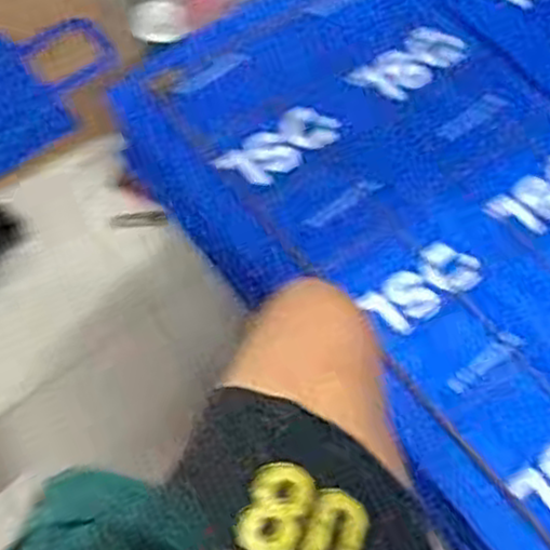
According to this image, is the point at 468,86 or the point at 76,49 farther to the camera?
the point at 76,49

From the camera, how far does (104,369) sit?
1.143 m

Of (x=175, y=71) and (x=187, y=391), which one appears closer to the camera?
(x=175, y=71)

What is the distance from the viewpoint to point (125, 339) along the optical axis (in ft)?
3.831

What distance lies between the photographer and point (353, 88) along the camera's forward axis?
3.385 feet

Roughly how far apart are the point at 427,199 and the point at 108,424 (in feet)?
1.694

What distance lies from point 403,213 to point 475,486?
310mm

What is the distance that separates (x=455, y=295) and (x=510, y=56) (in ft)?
1.155

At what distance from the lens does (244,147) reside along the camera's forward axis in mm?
986

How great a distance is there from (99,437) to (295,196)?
16.71 inches

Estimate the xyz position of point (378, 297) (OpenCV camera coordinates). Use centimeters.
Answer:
(11.5, 2.5, 91.5)

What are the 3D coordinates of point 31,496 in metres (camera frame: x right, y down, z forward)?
(-0.305, 0.277, 1.053)

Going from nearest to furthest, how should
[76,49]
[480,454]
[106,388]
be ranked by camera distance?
[480,454], [106,388], [76,49]

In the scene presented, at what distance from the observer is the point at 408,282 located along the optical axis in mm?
918

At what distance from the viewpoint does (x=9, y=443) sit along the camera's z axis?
3.534ft

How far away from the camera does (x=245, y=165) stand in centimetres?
96.1

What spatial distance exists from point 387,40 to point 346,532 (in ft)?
2.281

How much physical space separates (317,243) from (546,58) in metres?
0.404

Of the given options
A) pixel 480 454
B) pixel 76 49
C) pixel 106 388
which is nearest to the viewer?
pixel 480 454

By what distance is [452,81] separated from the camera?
1.045 meters

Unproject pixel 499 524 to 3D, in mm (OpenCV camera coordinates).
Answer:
(223, 247, 832)

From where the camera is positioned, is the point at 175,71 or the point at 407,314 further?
the point at 175,71

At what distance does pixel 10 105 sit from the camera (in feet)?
4.421
